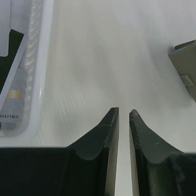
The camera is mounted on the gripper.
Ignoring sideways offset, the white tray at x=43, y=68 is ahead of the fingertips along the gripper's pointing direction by 0.070 m.
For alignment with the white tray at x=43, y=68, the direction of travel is left.
